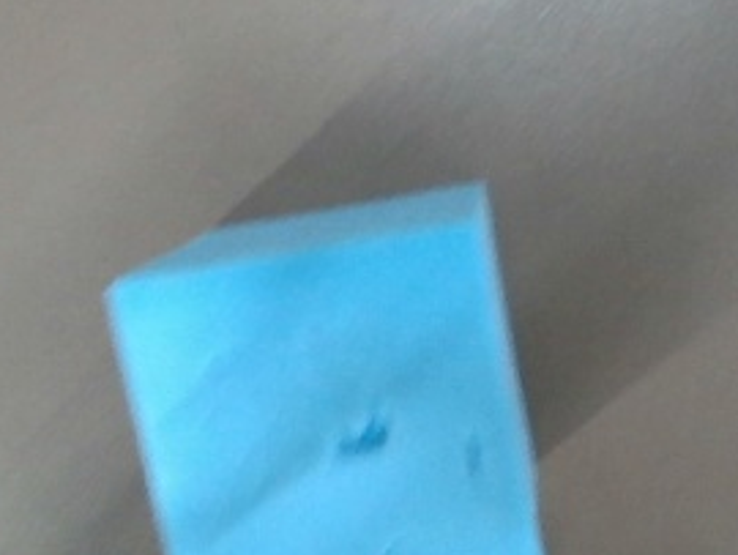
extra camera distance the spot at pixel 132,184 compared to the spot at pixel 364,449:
5.3cm
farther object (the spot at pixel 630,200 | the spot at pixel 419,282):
the spot at pixel 630,200
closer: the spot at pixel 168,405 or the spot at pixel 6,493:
the spot at pixel 168,405
